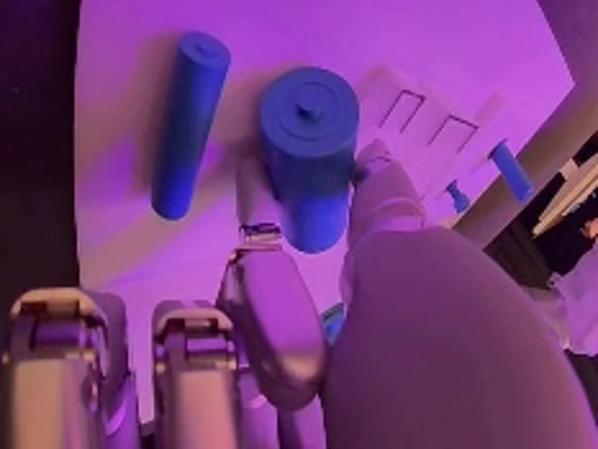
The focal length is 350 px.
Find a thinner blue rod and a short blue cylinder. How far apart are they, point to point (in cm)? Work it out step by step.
Thinner blue rod: pixel (188, 124), depth ≈ 8.7 cm
Short blue cylinder: pixel (309, 142), depth ≈ 10.4 cm
Offset in the image plane ≈ 3.2 cm
Depth offset = 10.4 − 8.7 = 1.7 cm
Distance = √(offset in the image plane² + depth offset²) = √(3.2² + 1.7²) = 3.6 cm
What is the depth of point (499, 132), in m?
0.244
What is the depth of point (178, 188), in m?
0.100
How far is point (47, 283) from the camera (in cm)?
11.3
